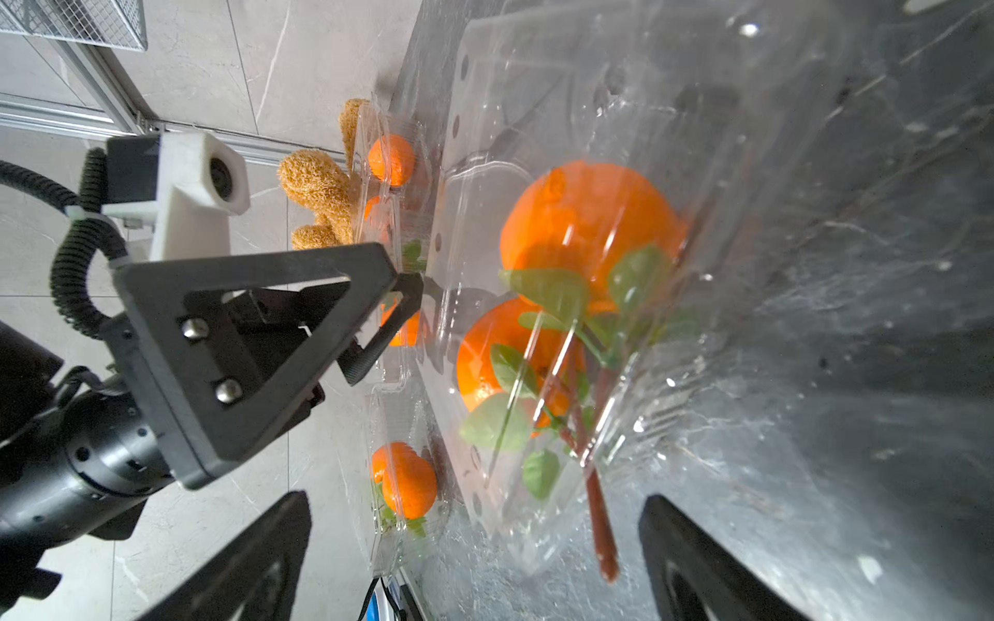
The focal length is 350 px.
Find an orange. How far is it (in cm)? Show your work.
Location: (398, 158)
Opposite edges: (381, 180), (403, 138)
Size in pixels = √((403 - 381)² + (180 - 138)²) = 47 px
Actual size ≈ 5.4 cm
Distance = focal length · actual size / size in pixels = 350 · 5.4 / 47 = 40.2 cm
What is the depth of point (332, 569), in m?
0.685
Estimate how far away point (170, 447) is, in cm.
10.1
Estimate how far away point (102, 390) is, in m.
0.128
